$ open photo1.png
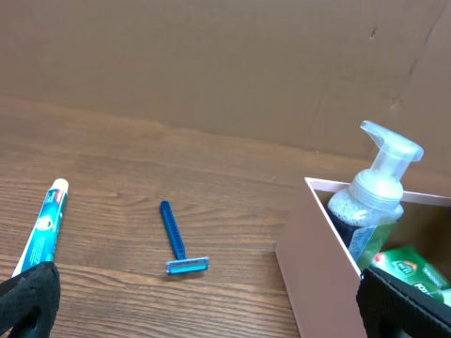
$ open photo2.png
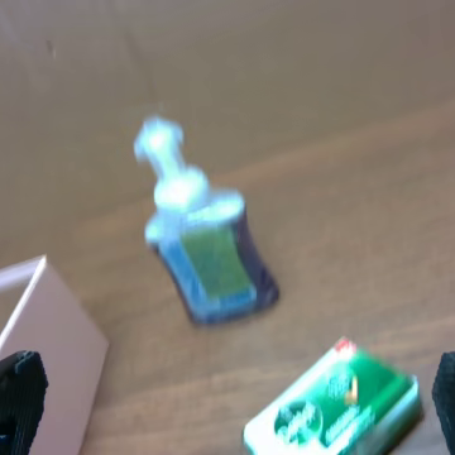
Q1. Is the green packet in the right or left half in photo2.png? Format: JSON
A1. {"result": "right"}

